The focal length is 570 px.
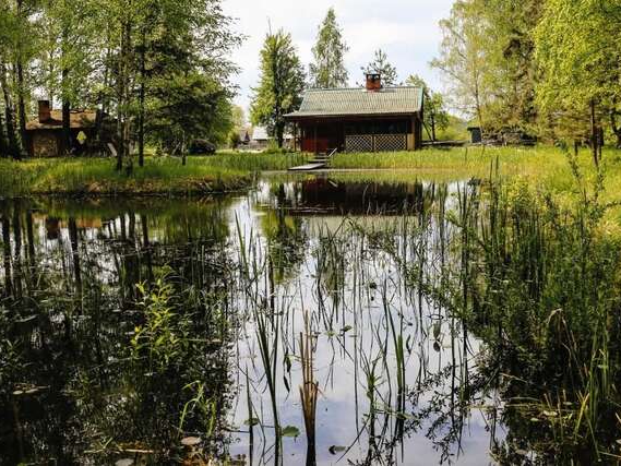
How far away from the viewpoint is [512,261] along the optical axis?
5.33 meters

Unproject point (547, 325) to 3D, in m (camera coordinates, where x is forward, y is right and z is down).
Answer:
(3.74, 1.56, 0.61)

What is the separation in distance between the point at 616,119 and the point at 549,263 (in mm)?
24751

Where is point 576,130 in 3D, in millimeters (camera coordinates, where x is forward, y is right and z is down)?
(22635, 10609, -4087)

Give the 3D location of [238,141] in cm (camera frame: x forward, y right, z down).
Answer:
(7443, -944, -1202)

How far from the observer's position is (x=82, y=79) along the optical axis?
18399mm

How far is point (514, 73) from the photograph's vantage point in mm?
36231

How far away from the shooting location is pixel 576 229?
523cm

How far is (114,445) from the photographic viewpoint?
319 centimetres

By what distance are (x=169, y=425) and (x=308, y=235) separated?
269 inches

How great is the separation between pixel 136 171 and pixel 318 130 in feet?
70.3

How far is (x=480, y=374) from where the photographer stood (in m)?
4.14

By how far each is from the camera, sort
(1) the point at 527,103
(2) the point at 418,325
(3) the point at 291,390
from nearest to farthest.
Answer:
1. (3) the point at 291,390
2. (2) the point at 418,325
3. (1) the point at 527,103

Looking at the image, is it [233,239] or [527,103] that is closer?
[233,239]

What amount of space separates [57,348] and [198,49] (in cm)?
2295

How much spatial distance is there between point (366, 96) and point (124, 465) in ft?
126

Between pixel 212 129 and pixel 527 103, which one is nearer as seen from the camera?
pixel 212 129

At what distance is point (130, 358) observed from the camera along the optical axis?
159 inches

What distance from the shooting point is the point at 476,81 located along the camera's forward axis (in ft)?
134

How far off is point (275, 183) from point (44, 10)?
16.3m

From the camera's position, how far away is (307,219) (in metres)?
12.0

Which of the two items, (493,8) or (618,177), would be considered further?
(493,8)

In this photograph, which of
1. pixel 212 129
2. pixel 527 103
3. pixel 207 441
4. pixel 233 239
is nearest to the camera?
pixel 207 441
